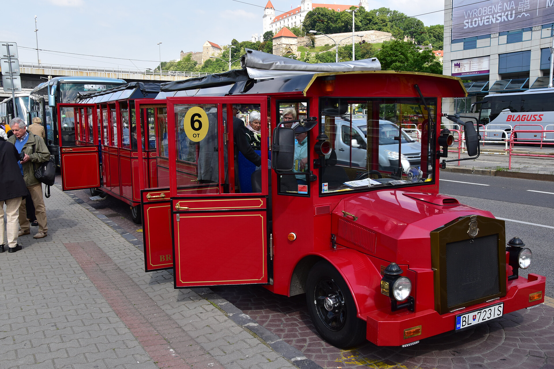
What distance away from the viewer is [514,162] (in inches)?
677

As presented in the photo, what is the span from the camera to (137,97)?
32.9 feet

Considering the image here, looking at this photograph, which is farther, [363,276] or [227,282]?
[227,282]

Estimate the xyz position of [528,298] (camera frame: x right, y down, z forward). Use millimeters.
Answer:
(2153, 976, 3811)

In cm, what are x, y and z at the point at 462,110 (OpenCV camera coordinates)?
(1560, -619, 3744)

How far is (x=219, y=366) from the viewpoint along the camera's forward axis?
3574 mm

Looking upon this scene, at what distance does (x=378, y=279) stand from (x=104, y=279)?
12.2 ft

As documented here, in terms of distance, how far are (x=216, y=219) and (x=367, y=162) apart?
1584 millimetres

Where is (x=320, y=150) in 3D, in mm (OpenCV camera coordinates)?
(381, -300, 3881)

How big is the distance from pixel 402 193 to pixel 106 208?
27.0 feet

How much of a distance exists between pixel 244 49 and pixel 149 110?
369cm

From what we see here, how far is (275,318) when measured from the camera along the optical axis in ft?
15.1

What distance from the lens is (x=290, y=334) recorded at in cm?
422

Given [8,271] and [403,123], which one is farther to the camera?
[8,271]

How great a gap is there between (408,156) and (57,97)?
15.6 metres

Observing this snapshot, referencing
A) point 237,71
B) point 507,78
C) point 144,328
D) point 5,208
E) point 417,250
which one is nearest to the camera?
point 417,250

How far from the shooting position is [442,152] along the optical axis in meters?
4.67

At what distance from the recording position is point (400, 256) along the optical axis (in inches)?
134

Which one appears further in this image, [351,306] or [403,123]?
[403,123]

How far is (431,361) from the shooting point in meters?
3.66

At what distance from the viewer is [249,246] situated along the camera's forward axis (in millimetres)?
4422

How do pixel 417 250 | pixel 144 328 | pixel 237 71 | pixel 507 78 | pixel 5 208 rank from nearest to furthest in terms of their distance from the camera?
pixel 417 250, pixel 144 328, pixel 237 71, pixel 5 208, pixel 507 78

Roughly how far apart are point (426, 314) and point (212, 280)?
6.97 ft
